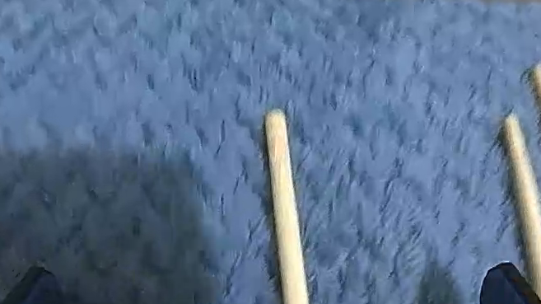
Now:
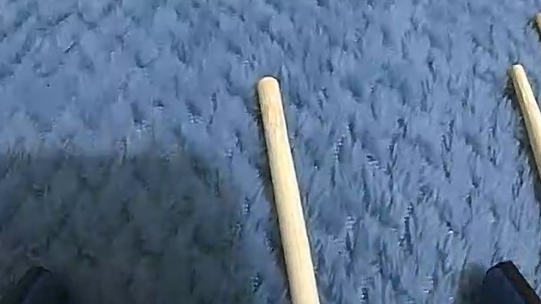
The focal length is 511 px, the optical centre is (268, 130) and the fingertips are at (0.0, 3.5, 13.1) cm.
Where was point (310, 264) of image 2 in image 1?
[304, 292]
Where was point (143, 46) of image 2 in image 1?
[156, 69]
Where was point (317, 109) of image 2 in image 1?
[319, 145]
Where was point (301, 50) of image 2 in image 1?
[307, 85]
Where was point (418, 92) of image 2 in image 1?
[415, 134]
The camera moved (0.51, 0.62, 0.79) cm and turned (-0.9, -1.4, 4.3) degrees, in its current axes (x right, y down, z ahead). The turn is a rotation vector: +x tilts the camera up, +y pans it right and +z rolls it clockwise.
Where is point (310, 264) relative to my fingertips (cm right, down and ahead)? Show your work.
In image 1: (304, 292)
Lens distortion: small
With the camera's turn undone = (304, 292) rotated by (0.9, 1.4, -4.3) degrees = (328, 280)
Shift in x = 328 - 310 = 18 px
Pixels from centre = 328 - 268 = 60 px
Depth = (focal length · move right - pixels from centre · move ahead) / shift = (511 · 0.51 - 60 · 0.79) / 18 = (260.61 - 47.4) / 18 = 213.21 / 18 = 11.8 cm
Right of the camera = (x - centre x) · depth / focal length = (310 - 268) · 11.8 / 511 = 1.0 cm
Down from the camera = (y - centre y) · depth / focal length = (264 - 130) · 11.8 / 511 = 3.1 cm
From the fingertips = (right, down, depth) - fingertips = (1.0, 3.1, 11.8) - (0.0, 3.5, 13.1) = (1.0, -0.4, -1.3) cm
Between the fingers? yes
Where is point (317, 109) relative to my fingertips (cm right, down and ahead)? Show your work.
In image 1: (319, 145)
Lens distortion: small
With the camera's turn undone = (319, 145) rotated by (0.9, 1.4, -4.3) degrees = (332, 133)
Shift in y = 133 - 109 = 24 px
Pixels from centre = 133 - 130 = 3 px
Depth = (focal length · move down - pixels from centre · move ahead) / shift = (511 · 0.62 - 3 · 0.79) / 24 = (316.82 - 2.37) / 24 = 314.45 / 24 = 13.1 cm
Right of the camera = (x - centre x) · depth / focal length = (317 - 268) · 13.1 / 511 = 1.3 cm
Down from the camera = (y - centre y) · depth / focal length = (109 - 130) · 13.1 / 511 = -0.5 cm
From the fingertips = (right, down, depth) - fingertips = (1.3, -0.5, 13.1) - (0.0, 3.5, 13.1) = (1.3, -4.0, 0.0) cm
Between the fingers? no
